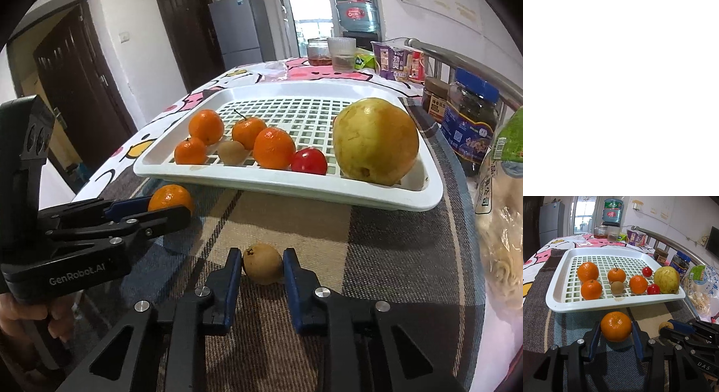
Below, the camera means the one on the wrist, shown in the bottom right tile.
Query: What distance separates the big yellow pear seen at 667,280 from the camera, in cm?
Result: approximately 18.4 centimeters
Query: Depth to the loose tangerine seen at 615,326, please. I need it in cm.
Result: approximately 10.1 centimeters
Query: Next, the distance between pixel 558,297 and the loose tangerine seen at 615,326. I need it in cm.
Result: approximately 11.3 centimeters
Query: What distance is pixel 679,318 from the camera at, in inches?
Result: approximately 7.3 inches
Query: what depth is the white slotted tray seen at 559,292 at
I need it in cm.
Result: approximately 14.4 centimeters
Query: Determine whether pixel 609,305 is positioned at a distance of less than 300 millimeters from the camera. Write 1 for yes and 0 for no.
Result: 1
